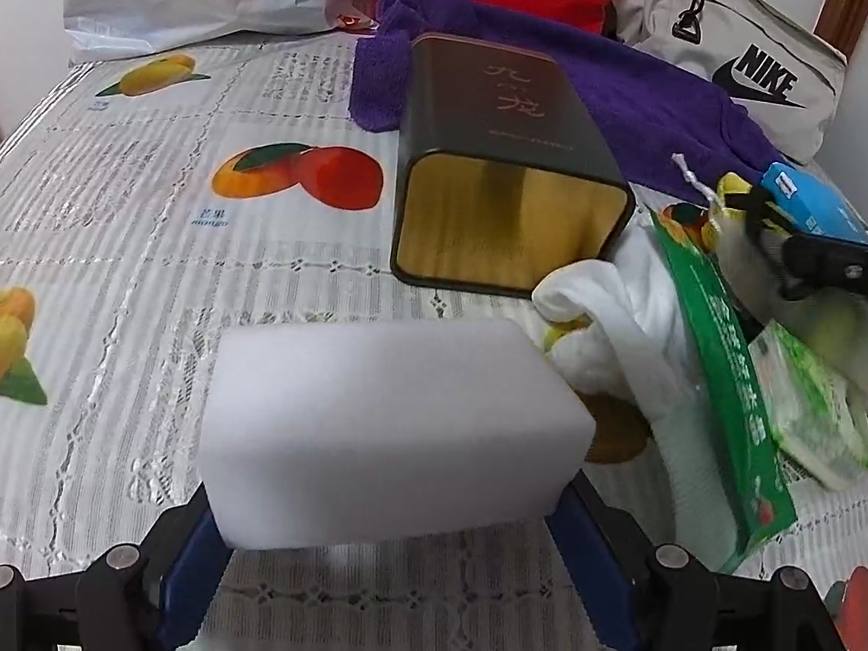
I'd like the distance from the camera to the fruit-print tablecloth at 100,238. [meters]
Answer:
~0.176 m
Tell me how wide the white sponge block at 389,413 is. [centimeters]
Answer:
~5.0 cm
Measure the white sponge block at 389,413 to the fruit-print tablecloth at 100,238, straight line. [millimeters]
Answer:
~169 mm
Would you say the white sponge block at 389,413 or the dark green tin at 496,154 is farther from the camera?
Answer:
the dark green tin
